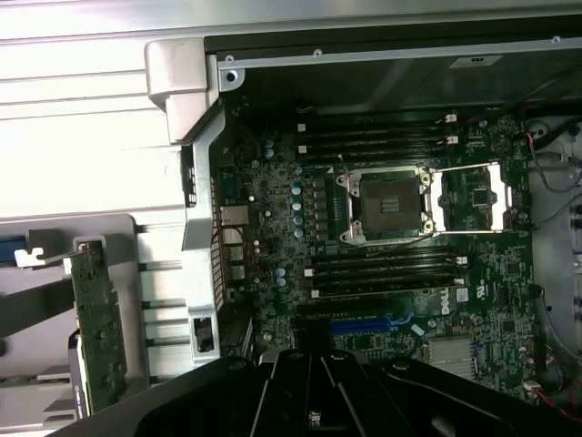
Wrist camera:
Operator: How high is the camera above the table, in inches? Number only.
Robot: 14.5
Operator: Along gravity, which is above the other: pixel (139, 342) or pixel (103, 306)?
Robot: pixel (103, 306)
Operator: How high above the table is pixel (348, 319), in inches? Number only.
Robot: 0.6
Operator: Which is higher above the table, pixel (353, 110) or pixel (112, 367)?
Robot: pixel (112, 367)
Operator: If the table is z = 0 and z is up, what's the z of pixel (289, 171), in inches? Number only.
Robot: 0.6
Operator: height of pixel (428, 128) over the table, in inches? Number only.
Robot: 0.6
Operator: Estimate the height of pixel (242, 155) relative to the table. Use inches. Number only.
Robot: 0.6
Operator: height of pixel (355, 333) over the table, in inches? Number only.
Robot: 0.6
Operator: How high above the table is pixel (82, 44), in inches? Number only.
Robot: 0.0
